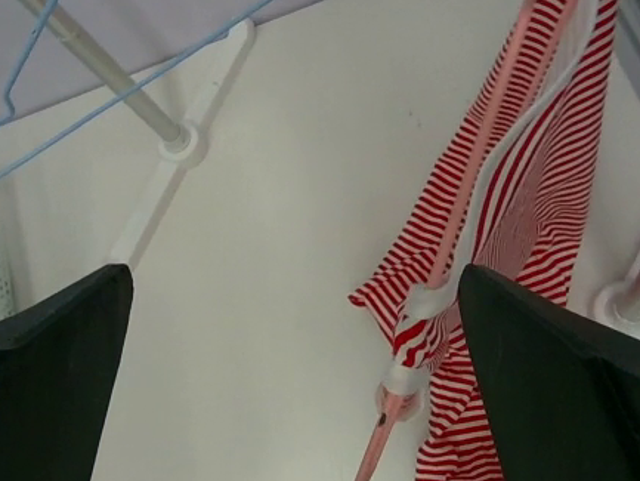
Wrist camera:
Operator: The striped cloth near column 453, row 463 - right of the hand or not?
A) Yes
B) No
Robot: A
Operator: Teleop check — nudging the hand 11 cm forward, would it still be short of the striped cloth near column 453, row 463?
A) No
B) Yes
Robot: A
